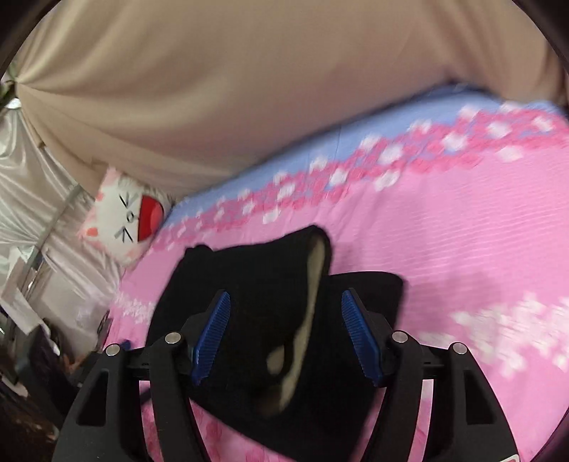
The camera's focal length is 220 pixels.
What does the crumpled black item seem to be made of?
Fabric
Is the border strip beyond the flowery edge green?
No, that border strip is blue.
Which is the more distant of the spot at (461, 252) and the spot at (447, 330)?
In this photo, of the spot at (461, 252) and the spot at (447, 330), the more distant one is the spot at (461, 252).
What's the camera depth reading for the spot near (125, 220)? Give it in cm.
In this image, the depth of the spot near (125, 220) is roughly 64.9 centimeters.
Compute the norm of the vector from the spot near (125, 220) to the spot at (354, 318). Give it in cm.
Between the spot near (125, 220) and the spot at (354, 318), the distance is 84.2 centimeters.
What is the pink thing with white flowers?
A bed sheet
